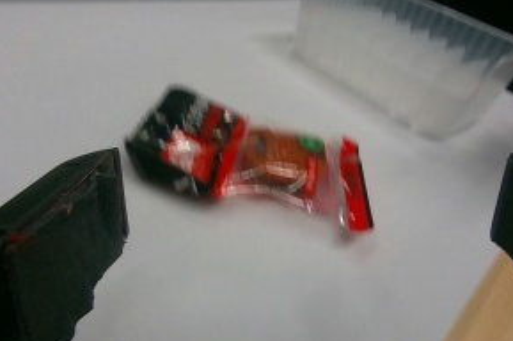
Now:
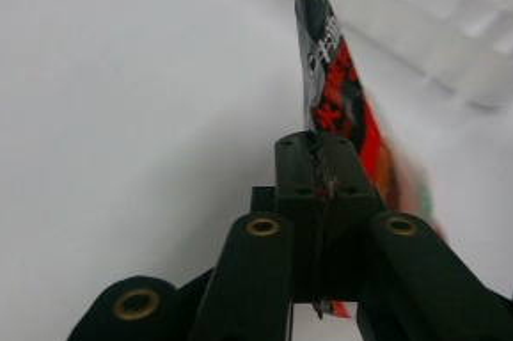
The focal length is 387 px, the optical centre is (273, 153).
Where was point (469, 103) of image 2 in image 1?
[420, 133]
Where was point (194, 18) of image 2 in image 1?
[229, 55]
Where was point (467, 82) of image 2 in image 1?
[418, 116]
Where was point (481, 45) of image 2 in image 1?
[427, 85]
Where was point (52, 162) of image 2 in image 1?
[118, 96]
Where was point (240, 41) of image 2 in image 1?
[261, 72]
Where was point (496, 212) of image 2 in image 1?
[436, 190]
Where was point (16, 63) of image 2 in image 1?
[99, 46]
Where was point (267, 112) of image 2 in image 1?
[277, 108]
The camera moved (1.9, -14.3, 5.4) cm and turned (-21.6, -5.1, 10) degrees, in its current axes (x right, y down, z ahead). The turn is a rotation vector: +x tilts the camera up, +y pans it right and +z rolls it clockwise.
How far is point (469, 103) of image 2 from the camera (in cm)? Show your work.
Match in image 1: (420, 133)
Lens distortion: small
Corrected for the turn = (420, 133) rotated by (21.6, 5.1, -10) degrees = (460, -62)
Disparity in y = -62 - 103 = -165 px
Pixels from centre = -62 - 153 = -215 px
Depth = (focal length * move down - pixels from centre * move ahead) / disparity = (387 * (-14.3) - (-215) * 5.4) / (-165) = (-5534.1 - (-1161)) / (-165) = -4373.1 / (-165) = 26.5 cm
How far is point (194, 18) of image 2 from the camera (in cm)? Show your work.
Match in image 1: (229, 55)
Lens distortion: small
Corrected for the turn = (229, 55) rotated by (21.6, 5.1, -10) degrees = (225, -115)
Disparity in y = -115 - 18 = -133 px
Pixels from centre = -115 - 153 = -268 px
Depth = (focal length * move down - pixels from centre * move ahead) / disparity = (387 * (-14.3) - (-268) * 5.4) / (-133) = (-5534.1 - (-1447.2)) / (-133) = -4086.9 / (-133) = 30.7 cm
